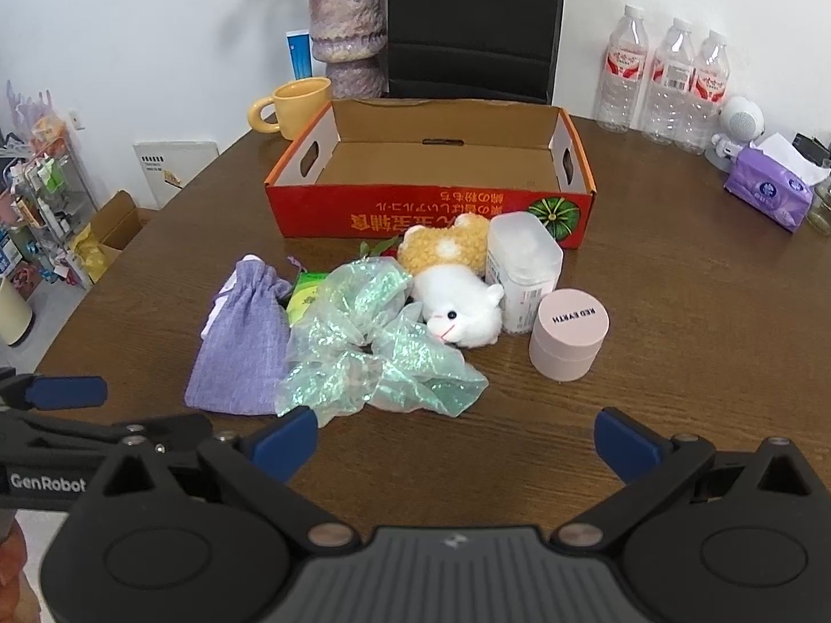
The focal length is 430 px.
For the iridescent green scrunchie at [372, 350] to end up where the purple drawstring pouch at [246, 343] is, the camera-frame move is 111 mm left, 2 mm up and 12 mm forward.
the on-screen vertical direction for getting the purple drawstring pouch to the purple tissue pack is up
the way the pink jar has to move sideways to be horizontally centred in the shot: left.
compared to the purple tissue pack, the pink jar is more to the left in this shot.
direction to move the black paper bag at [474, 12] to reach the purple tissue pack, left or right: right
